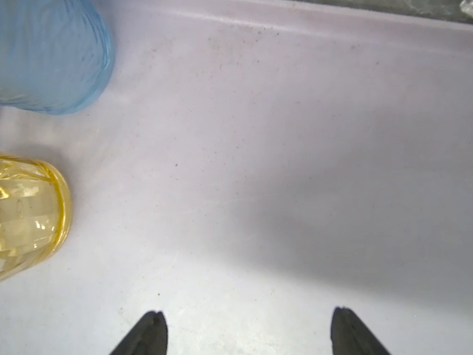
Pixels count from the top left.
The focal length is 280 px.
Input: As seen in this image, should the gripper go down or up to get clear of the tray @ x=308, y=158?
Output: down
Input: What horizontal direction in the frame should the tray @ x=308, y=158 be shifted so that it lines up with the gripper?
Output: left
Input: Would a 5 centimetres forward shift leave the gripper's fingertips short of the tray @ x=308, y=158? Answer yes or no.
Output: Yes.
